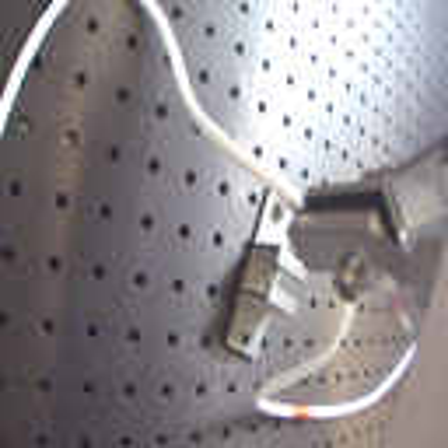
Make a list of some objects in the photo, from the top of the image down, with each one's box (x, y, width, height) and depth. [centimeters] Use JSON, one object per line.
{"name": "white cable", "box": [0, 0, 70, 140], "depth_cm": 15.0}
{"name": "gray metal bracket", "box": [228, 192, 76, 165], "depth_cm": 23.3}

